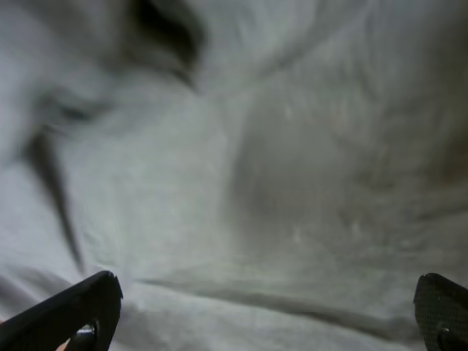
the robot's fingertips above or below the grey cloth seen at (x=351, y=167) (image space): below
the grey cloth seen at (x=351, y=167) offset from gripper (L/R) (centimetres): right by 3.5
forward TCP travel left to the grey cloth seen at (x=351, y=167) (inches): 2.0
